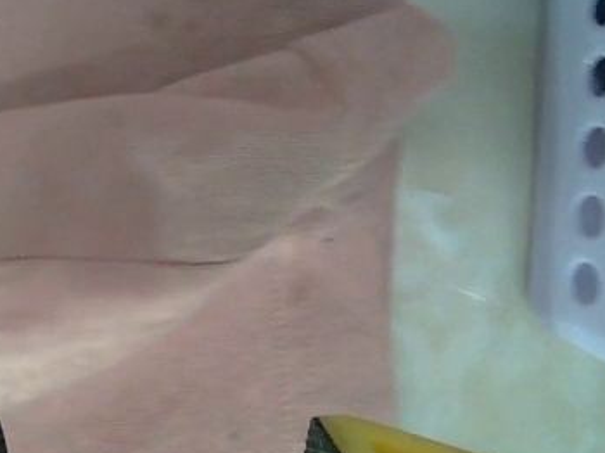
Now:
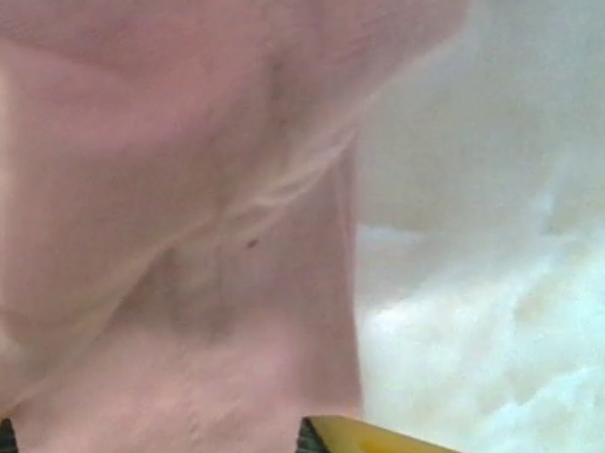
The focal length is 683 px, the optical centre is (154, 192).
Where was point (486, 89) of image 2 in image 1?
[539, 389]
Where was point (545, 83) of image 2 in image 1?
[575, 390]
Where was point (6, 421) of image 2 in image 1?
on the gripper
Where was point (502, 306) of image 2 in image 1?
out of view
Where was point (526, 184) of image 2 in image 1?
[564, 450]
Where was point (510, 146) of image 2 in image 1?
[553, 425]
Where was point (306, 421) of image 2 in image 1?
on the gripper
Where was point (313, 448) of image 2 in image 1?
on the gripper
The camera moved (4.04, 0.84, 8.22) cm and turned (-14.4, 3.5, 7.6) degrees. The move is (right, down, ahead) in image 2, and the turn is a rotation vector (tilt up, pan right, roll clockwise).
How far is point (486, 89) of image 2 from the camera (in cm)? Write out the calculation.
In image 1: (539, 389)
Lens distortion: small
Corrected for the turn = (539, 389) rotated by (14.4, -3.5, -7.6) degrees = (486, 163)
Parallax in y = 163 - 89 = 74 px
Pixels from centre = 163 - 192 = -29 px
Depth = (focal length * move down - pixels from centre * move ahead) / parallax = (683 * 0.84 - (-29) * 8.22) / 74 = (573.72 - (-238.38)) / 74 = 812.1 / 74 = 11.0 cm
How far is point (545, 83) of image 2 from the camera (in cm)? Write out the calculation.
In image 1: (575, 390)
Lens distortion: small
Corrected for the turn = (575, 390) rotated by (14.4, -3.5, -7.6) degrees = (518, 159)
Parallax in y = 159 - 83 = 76 px
Pixels from centre = 159 - 192 = -33 px
Depth = (focal length * move down - pixels from centre * move ahead) / parallax = (683 * 0.84 - (-33) * 8.22) / 76 = (573.72 - (-271.26)) / 76 = 844.98 / 76 = 11.1 cm
